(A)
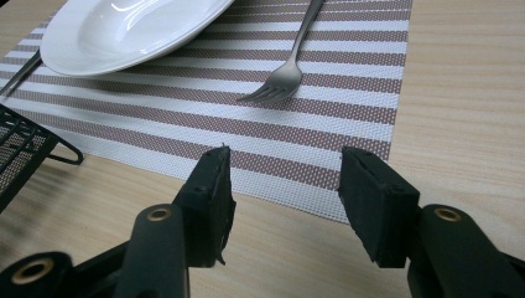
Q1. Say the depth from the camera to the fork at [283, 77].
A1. 7.2 inches.

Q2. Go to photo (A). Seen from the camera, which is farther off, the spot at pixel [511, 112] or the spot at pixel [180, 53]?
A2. It would be the spot at pixel [180, 53].

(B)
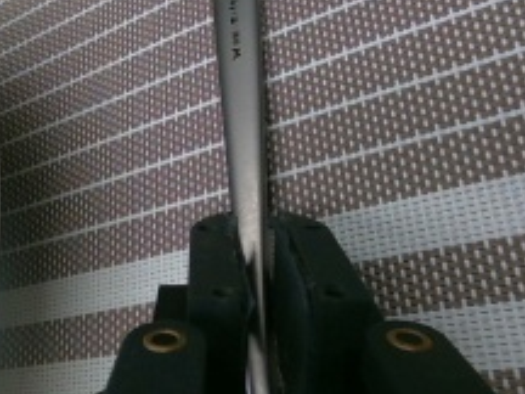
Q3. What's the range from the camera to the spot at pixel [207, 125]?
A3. It's roughly 5.3 inches from the lens.

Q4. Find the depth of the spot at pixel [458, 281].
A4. The spot at pixel [458, 281] sits about 3.9 inches away.

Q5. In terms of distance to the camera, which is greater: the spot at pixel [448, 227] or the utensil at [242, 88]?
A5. The utensil at [242, 88] lies farther out.

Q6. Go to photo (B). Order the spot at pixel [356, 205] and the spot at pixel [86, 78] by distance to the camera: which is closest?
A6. The spot at pixel [356, 205] is closest.

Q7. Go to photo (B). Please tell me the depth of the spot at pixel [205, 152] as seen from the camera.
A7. Its depth is about 5.2 inches.

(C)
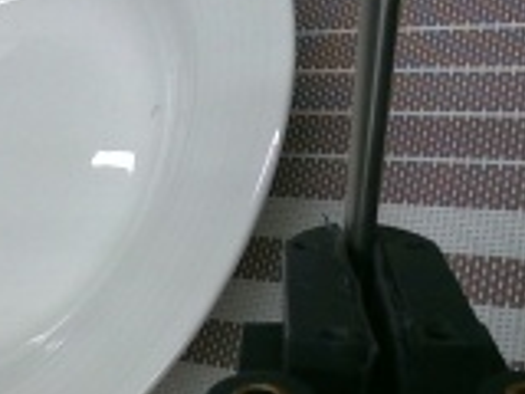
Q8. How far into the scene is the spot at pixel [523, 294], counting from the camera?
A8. It's about 5.9 inches away.

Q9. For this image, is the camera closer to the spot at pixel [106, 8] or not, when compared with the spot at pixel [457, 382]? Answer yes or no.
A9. No

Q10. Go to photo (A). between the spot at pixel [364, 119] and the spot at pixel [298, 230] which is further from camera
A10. Probably the spot at pixel [364, 119].

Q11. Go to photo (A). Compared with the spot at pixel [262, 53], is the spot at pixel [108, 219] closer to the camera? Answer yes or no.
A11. Yes

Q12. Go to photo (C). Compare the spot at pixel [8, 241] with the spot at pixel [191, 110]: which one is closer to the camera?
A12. Pretty sure it's the spot at pixel [191, 110].

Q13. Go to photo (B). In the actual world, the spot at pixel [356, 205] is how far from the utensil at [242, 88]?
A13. They're about 1.6 inches apart.

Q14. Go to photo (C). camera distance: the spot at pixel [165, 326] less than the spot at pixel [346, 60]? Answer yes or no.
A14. Yes

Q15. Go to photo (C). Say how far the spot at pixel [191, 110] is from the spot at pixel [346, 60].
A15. Somewhere around 1.9 inches.

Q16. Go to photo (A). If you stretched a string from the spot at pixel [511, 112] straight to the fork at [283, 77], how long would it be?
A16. Approximately 4.9 inches.

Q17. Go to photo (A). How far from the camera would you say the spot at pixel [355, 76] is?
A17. It's about 6.8 inches away.

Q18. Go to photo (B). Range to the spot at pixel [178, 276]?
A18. 4.9 inches, roughly.

